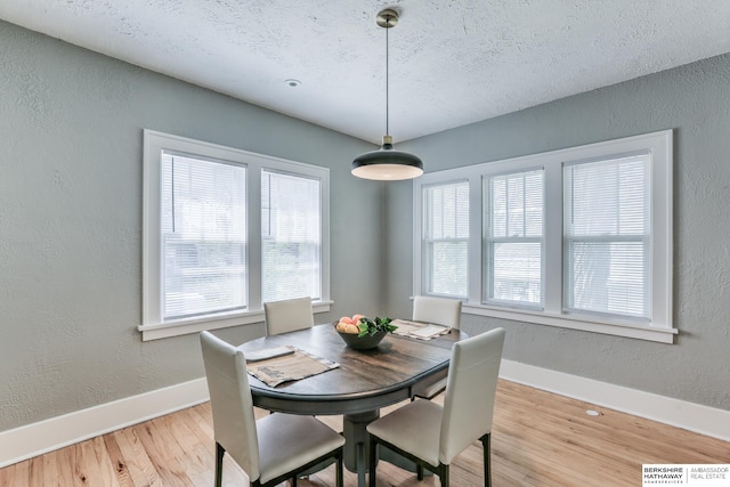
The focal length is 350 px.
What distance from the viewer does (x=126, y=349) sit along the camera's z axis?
8.45 feet

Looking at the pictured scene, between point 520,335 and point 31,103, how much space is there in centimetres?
430

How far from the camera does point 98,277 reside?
2459 millimetres

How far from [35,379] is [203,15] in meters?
2.52

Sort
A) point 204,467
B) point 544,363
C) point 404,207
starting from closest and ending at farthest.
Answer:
point 204,467, point 544,363, point 404,207

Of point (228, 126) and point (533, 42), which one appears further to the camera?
point (228, 126)

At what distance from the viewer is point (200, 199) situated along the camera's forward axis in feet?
9.78

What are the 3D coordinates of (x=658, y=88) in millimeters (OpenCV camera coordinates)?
(2311, -1220, 2717)

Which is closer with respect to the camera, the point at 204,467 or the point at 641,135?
the point at 204,467

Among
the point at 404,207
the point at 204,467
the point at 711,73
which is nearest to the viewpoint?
the point at 204,467

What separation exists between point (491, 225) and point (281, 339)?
2.53 metres

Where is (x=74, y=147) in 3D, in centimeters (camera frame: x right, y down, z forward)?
(-199, -66, 237)

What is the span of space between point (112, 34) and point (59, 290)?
5.65ft

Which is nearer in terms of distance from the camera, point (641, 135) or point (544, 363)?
point (641, 135)

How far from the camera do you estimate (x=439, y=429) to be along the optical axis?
1.67 meters

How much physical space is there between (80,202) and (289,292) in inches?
74.4

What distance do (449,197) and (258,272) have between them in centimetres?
230

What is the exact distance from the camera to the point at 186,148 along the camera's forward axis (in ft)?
9.38

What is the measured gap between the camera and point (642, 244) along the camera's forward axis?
111 inches

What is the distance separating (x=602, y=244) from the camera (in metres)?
3.03

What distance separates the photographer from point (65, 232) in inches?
91.9

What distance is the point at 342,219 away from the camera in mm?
4168

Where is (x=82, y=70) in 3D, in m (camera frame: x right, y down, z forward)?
(-1.96, -1.20, 2.39)
